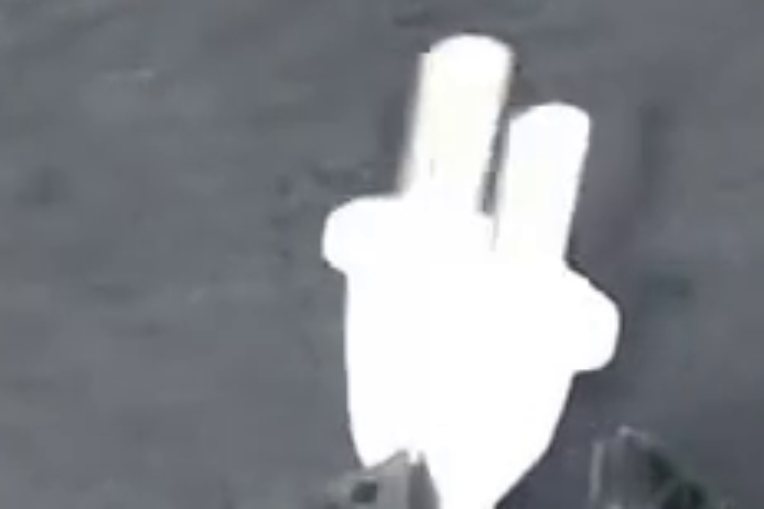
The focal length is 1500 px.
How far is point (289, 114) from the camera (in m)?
0.12
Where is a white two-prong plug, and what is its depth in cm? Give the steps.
Pixel: (474, 332)
Edge pixels: (344, 359), (615, 319)
Apparent span = sqrt((615 - 344)^2 + (359 - 319)^2) = 274 px
Real span: about 2.3 cm
Distance from the camera = focal length * real span / apparent span = 1500 * 2.3 / 274 = 12.6 cm
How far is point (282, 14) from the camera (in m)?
0.12
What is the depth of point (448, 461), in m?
0.13
